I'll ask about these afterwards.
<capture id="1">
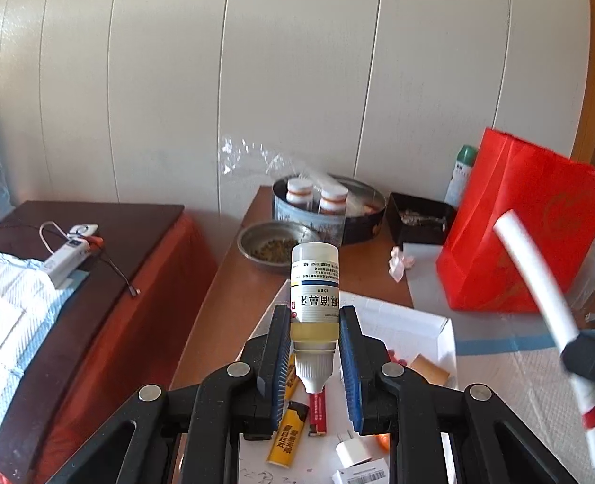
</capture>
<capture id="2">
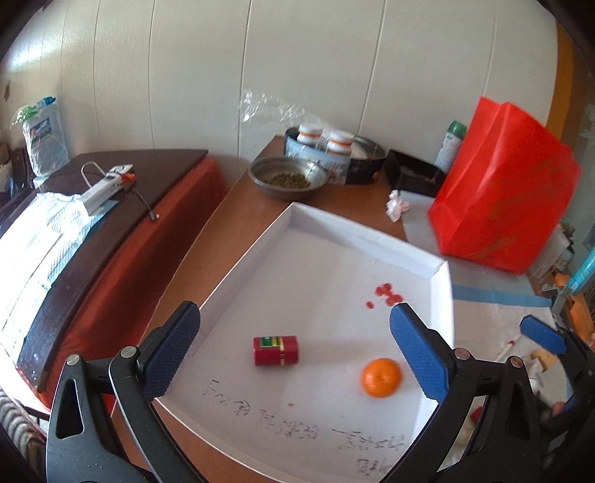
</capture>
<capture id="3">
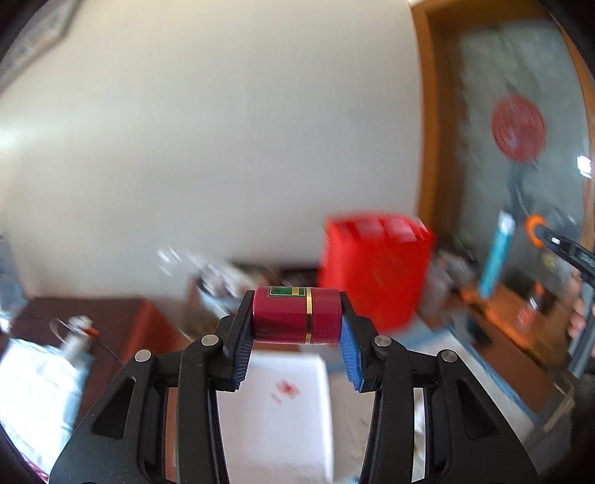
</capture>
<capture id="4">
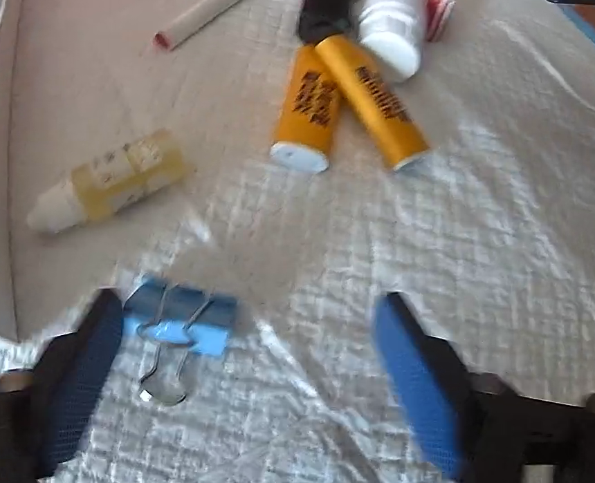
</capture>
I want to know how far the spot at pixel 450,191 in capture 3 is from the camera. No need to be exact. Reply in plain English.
Around 0.92 metres.
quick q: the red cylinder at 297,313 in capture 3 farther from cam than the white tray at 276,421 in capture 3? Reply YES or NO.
NO
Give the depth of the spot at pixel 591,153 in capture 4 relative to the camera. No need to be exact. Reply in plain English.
Its depth is about 0.22 metres.
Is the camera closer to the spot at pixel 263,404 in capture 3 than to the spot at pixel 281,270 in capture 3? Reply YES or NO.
YES
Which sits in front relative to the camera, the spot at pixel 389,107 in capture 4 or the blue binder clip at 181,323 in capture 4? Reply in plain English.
Should be the blue binder clip at 181,323 in capture 4.
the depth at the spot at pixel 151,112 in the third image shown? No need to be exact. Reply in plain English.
The spot at pixel 151,112 in the third image shown sits about 0.60 metres away.
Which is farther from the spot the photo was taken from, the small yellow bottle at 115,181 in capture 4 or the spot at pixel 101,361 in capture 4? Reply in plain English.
The small yellow bottle at 115,181 in capture 4, I'd say.
